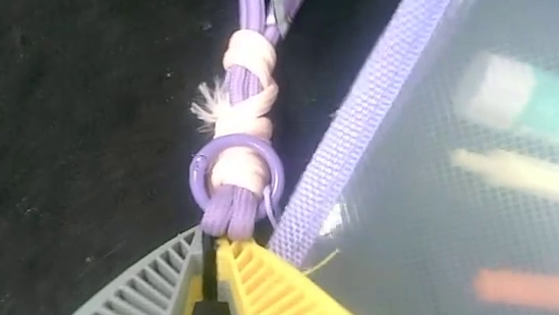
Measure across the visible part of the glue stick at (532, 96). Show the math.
Physical size ≈ 2.0 cm
Opposite edges: (524, 130), (539, 69)
Size in the image = √((539 - 524)² + (130 - 69)²) = 63 px
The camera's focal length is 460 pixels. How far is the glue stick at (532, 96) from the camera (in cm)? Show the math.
Distance from the camera = focal length × physical size / size in the image = 460 × 2.0 / 63 = 14.6 cm
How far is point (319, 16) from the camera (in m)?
0.154
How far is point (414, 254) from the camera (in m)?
0.141
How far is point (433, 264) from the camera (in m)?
0.141
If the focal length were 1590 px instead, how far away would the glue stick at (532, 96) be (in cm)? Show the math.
Distance from the camera = focal length × physical size / size in the image = 1590 × 2.0 / 63 = 50.5 cm
